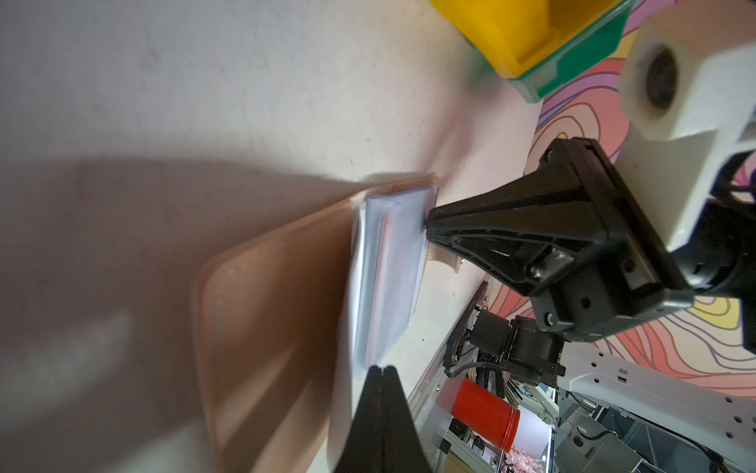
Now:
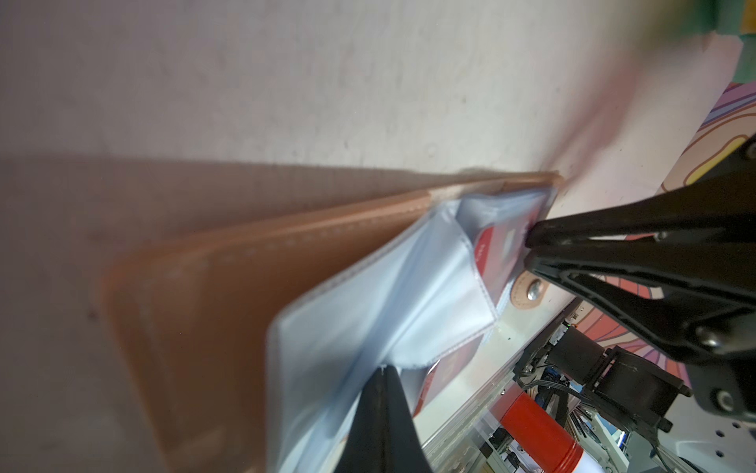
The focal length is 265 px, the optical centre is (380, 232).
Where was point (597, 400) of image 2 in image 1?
[511, 366]
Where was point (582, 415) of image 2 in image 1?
[516, 382]
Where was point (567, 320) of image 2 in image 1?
[478, 305]
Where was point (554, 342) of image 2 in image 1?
[471, 327]
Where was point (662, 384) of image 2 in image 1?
[553, 337]
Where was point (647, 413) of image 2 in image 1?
[548, 364]
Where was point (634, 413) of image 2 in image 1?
[540, 368]
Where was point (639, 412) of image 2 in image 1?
[543, 365]
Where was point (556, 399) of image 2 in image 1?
[493, 374]
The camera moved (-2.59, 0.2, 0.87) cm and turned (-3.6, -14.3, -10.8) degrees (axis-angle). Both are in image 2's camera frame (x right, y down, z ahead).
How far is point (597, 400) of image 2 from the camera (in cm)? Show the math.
Match in image 1: (511, 366)
Lens distortion: small, but non-square pixels can throw off triangulation
Estimated depth ~ 34.8 cm
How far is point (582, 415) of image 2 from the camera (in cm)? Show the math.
Match in image 1: (516, 382)
Lens distortion: small, but non-square pixels can throw off triangulation
Estimated depth ~ 82.6 cm
